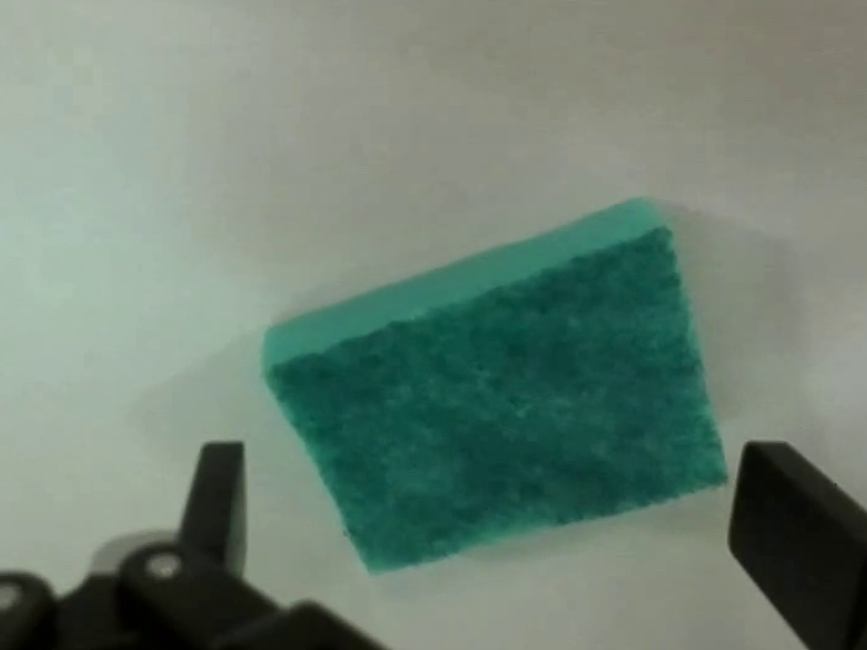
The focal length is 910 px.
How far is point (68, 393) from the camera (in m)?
0.205
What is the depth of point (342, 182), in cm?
17.9
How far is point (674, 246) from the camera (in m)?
0.172
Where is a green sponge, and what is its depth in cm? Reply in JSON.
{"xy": [508, 396], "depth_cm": 18.7}
